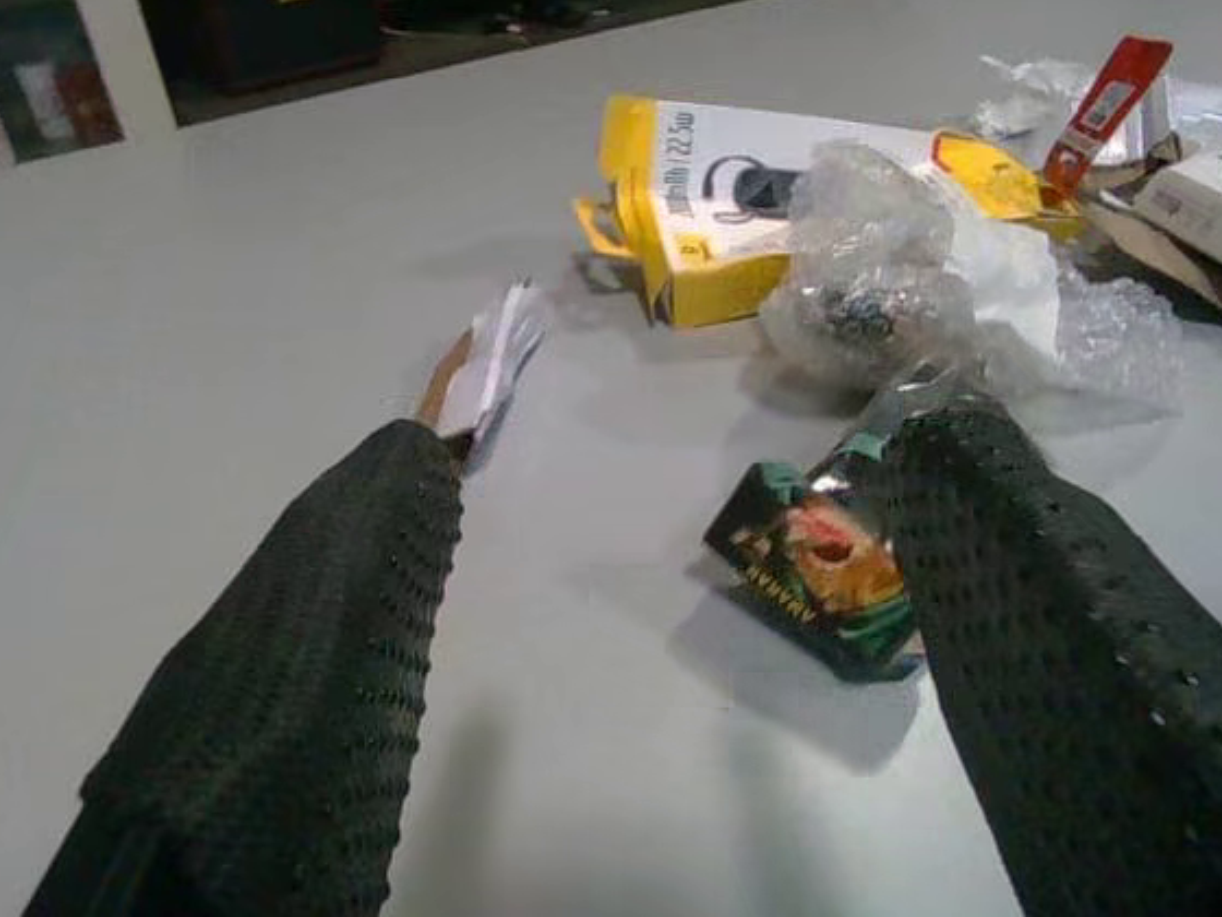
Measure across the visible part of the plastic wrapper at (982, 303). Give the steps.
Real size ~ 13.8 cm
Edges: (790, 248), (1182, 361)
Size in the image = sqrt((1182 - 790)**2 + (361 - 248)**2) = 408 px
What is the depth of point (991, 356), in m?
0.270
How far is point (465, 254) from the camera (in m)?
0.438
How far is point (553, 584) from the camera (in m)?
0.252
